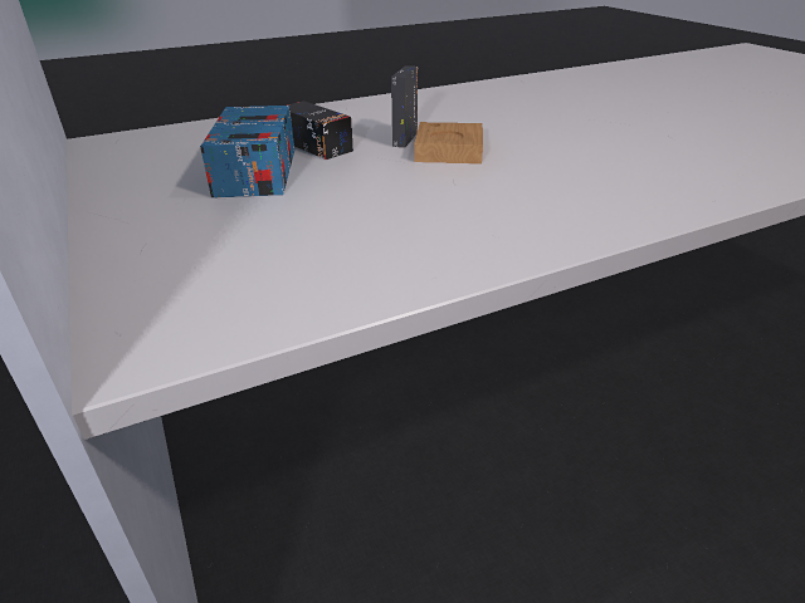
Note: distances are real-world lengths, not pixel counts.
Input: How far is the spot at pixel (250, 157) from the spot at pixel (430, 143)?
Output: Around 25 centimeters
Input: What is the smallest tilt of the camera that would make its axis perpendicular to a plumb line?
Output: Around 34°
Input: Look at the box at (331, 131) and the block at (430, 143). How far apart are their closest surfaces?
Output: Around 9 centimeters
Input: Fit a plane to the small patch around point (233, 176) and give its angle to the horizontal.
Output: Around 90°
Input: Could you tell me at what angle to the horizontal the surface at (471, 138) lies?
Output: Around 1°
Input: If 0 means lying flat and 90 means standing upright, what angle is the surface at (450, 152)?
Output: Around 90°
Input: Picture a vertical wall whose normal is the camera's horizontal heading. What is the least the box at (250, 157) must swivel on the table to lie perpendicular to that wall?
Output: Around 3°
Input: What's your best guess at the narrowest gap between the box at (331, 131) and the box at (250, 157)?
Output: Around 1 centimeter
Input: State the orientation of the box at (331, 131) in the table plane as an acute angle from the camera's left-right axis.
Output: Around 47°
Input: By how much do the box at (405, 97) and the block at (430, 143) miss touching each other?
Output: Around 1 centimeter
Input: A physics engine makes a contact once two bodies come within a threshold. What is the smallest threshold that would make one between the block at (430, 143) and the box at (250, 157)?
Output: Around 18 centimeters
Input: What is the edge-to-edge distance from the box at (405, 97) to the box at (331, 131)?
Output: Around 6 centimeters
